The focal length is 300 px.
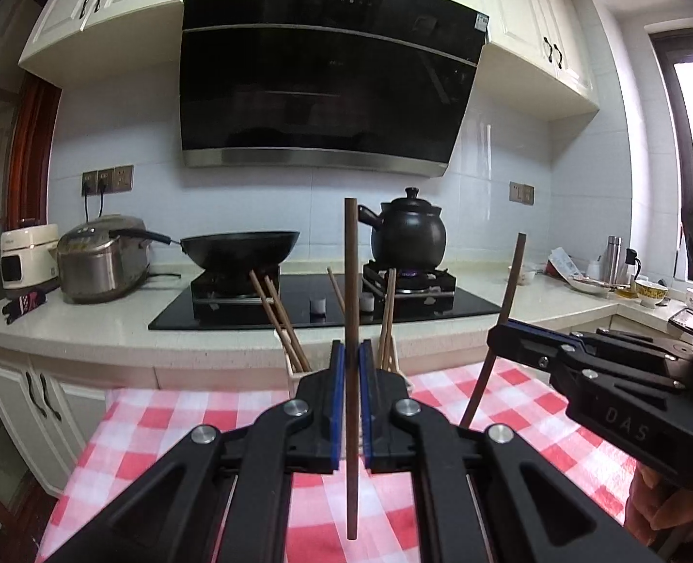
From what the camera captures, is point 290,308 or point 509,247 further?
point 509,247

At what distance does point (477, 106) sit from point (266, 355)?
1282mm

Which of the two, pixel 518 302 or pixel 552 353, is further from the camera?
pixel 518 302

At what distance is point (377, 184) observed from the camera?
105.3cm

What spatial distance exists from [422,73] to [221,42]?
59.7 centimetres

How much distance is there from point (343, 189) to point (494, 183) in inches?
26.97

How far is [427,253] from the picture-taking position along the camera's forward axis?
2.462 ft

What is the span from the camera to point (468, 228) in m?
1.18

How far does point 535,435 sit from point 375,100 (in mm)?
922

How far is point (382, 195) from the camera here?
1.07 metres

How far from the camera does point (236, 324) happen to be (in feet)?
1.76

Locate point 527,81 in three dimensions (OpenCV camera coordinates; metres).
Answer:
(0.714, -0.795, 0.826)

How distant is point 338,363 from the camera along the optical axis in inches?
4.20

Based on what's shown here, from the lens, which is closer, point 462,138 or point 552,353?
point 552,353

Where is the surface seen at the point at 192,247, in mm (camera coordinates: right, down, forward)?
(-346, -74, 605)

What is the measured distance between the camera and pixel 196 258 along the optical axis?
2.071 ft

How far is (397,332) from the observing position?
1.797 feet
